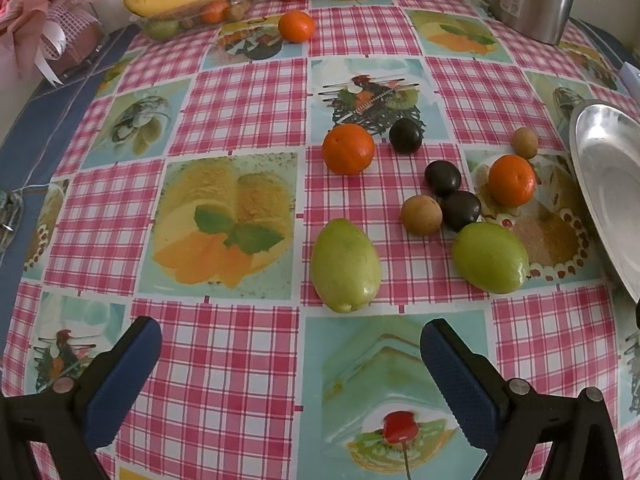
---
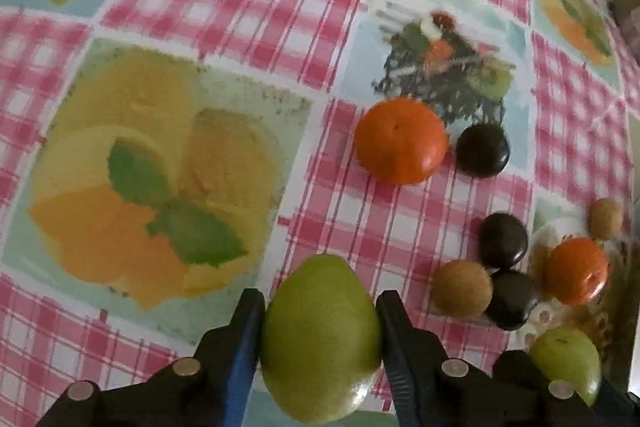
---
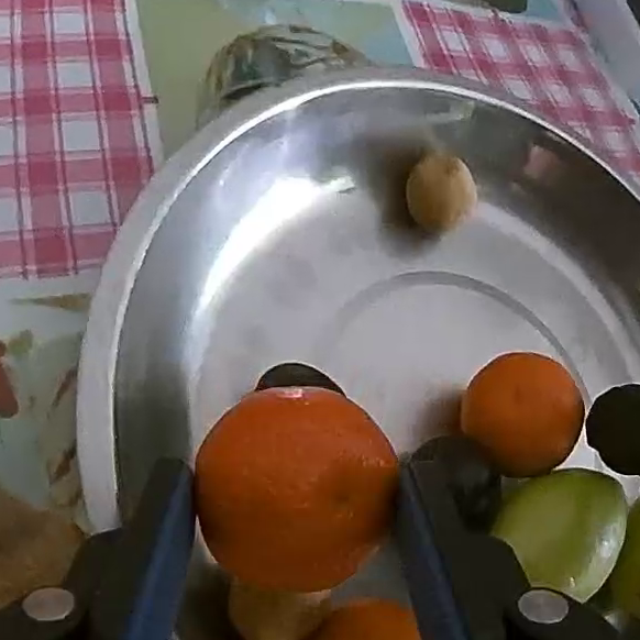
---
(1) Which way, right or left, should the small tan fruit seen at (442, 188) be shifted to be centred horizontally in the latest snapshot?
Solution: Left.
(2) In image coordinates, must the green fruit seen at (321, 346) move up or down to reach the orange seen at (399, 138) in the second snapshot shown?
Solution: Up.
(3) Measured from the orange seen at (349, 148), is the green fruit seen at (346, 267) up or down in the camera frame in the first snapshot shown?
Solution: Down.
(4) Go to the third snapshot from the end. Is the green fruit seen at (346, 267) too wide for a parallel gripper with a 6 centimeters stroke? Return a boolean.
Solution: False
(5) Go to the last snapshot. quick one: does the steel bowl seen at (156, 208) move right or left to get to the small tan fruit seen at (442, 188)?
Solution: Right.
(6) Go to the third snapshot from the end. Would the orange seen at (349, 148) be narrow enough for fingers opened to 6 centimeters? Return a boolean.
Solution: True
